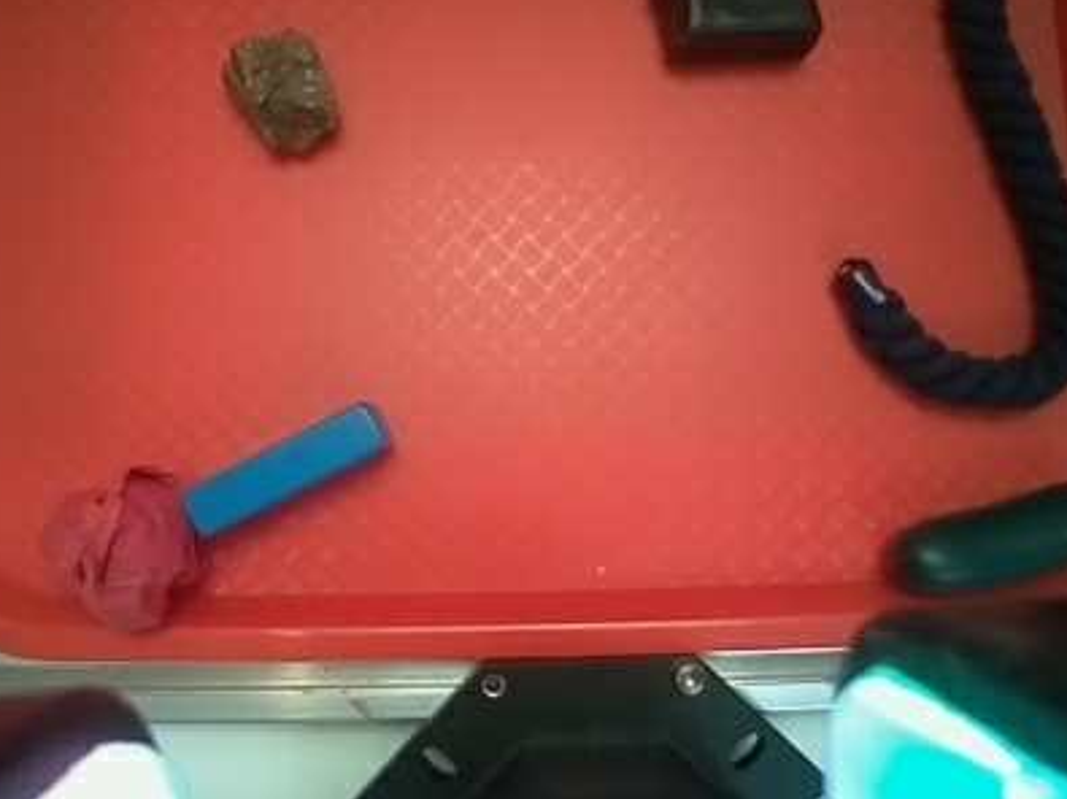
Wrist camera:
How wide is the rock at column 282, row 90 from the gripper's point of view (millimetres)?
About 32 millimetres.
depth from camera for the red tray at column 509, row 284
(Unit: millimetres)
About 293 millimetres.
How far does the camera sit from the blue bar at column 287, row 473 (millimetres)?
About 271 millimetres.
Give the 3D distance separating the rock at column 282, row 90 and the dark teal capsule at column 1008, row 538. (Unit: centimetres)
About 27.2 centimetres.
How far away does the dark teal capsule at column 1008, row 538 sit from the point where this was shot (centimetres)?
About 27.7 centimetres.
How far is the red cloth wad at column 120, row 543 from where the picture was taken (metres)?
About 0.261 metres.
